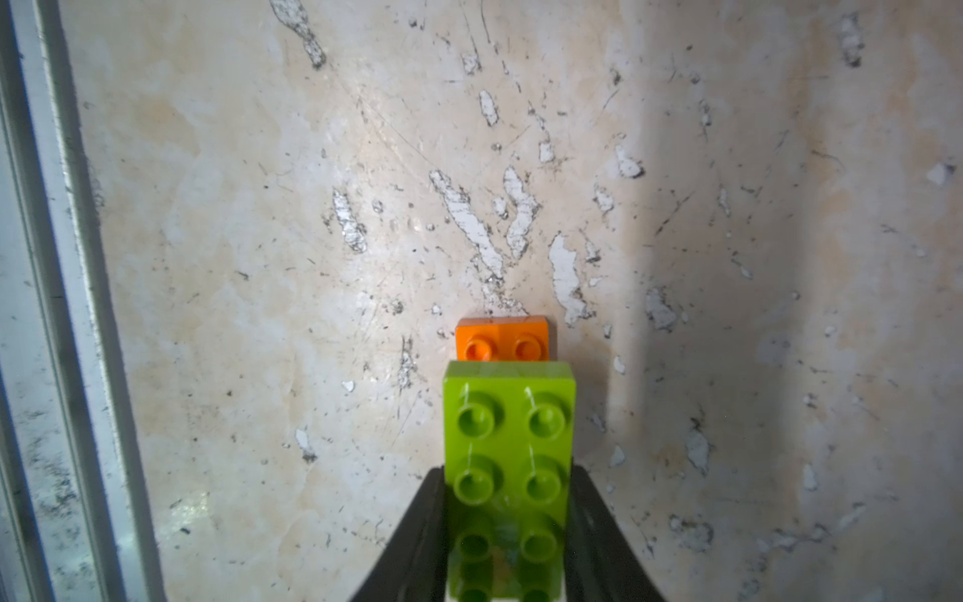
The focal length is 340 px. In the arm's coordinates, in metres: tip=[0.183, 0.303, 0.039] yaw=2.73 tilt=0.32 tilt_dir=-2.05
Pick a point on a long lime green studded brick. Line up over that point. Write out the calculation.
Long lime green studded brick: at (508, 416)
Spot straight below the gripper: (497, 486)
Offset right in the picture ≈ 0.002 m
Offset up in the picture ≈ 0.027 m
Picture right, in the arm's axes = (cos(yaw), sin(yaw)) = (cos(2.73), sin(2.73)) = (-0.916, 0.400)
Picture up, in the arm's axes = (-sin(yaw), cos(yaw)) = (-0.400, -0.916)
Move = offset right * picture right + offset up * picture up = 0.002 * (-0.916, 0.400) + 0.027 * (-0.400, -0.916) = (-0.013, -0.024) m
Target = tip + move = (0.183, 0.303) + (-0.013, -0.024) = (0.170, 0.279) m
Length of the move = sqrt((-0.013)^2 + (-0.024)^2) = 0.027 m
Lined up before moving (within 0.02 m)? 0.027 >= 0.02, so no
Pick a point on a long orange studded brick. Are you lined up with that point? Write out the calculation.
Long orange studded brick: at (503, 339)
Spot straight below the gripper: (497, 486)
Offset right in the picture ≈ 0.003 m
Offset up in the picture ≈ 0.034 m
Picture right, in the arm's axes = (cos(yaw), sin(yaw)) = (cos(2.73), sin(2.73)) = (-0.916, 0.400)
Picture up, in the arm's axes = (-sin(yaw), cos(yaw)) = (-0.400, -0.916)
Move = offset right * picture right + offset up * picture up = 0.003 * (-0.916, 0.400) + 0.034 * (-0.400, -0.916) = (-0.016, -0.030) m
Target = tip + move = (0.183, 0.303) + (-0.016, -0.030) = (0.167, 0.273) m
Length of the move = sqrt((-0.016)^2 + (-0.030)^2) = 0.034 m
Lined up (within 0.02 m)? 0.034 >= 0.02, so no
